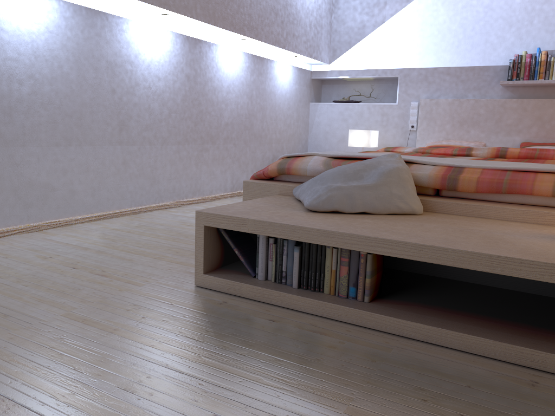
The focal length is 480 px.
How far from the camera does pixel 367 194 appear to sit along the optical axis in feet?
6.34

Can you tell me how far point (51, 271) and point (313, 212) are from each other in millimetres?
1130

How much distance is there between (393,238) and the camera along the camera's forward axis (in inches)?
59.4

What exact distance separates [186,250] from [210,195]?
1694mm

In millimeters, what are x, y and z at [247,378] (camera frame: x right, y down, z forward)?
(-75, 433, 1222)

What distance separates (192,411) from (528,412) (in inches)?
30.5

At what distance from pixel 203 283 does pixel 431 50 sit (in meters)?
3.95

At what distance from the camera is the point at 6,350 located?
52.0 inches

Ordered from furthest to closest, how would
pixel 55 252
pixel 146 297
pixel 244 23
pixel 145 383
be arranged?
pixel 244 23
pixel 55 252
pixel 146 297
pixel 145 383

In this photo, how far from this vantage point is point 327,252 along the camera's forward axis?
1691 mm

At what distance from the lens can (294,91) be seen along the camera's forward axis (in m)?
5.22

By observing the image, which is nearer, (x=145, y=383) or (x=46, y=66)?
(x=145, y=383)

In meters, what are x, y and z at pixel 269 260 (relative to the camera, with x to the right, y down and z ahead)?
(-0.03, 0.20, 1.83)

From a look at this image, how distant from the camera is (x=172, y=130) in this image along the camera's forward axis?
3.64 metres

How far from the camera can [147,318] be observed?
1.57 m

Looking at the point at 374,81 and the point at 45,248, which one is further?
the point at 374,81

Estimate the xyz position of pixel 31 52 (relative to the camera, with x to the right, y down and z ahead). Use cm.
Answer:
(-134, -85, 262)

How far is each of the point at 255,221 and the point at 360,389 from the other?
28.9 inches

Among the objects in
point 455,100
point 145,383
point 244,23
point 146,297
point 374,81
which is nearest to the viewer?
point 145,383

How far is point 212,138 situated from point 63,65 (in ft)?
4.83

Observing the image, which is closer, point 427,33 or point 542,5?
point 542,5

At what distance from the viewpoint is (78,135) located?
2.93 metres

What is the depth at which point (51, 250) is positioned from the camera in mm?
2355
